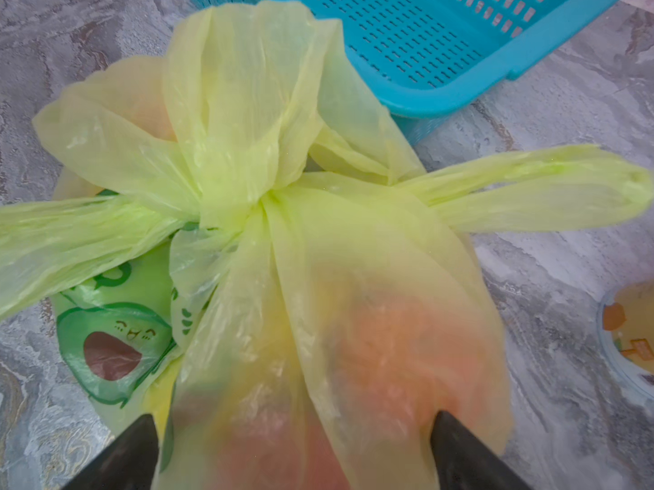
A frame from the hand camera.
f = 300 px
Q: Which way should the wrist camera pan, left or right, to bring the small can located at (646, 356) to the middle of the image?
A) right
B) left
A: A)
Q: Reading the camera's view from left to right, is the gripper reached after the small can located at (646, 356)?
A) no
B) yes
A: A)
